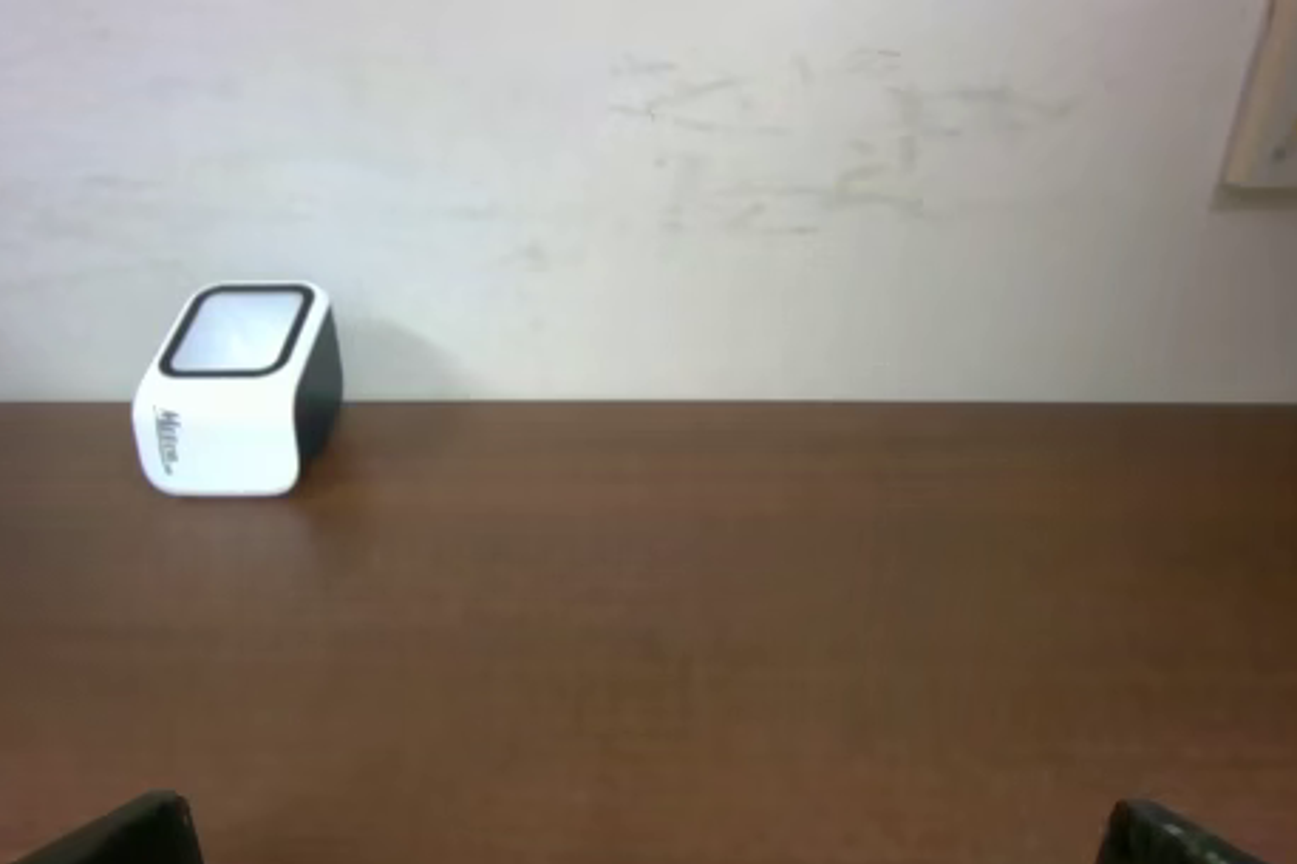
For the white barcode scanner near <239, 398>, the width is 0.113 meters.
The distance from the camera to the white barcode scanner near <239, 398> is 0.494 meters.
